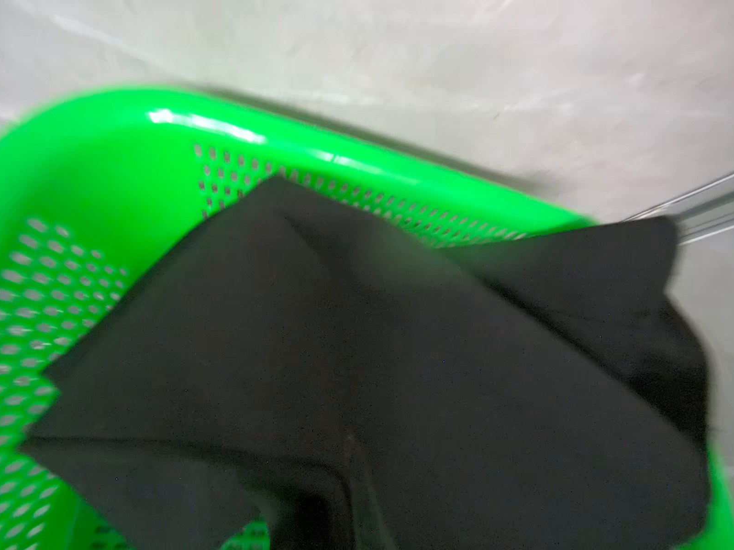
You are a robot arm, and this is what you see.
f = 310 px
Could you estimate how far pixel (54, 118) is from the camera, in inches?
4.3 inches
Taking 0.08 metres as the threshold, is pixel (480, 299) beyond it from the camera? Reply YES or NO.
YES
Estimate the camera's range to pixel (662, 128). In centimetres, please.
22.9 centimetres
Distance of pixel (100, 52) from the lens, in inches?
5.8 inches
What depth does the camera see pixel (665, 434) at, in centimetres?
15.4 centimetres
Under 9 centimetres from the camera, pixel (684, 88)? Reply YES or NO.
NO
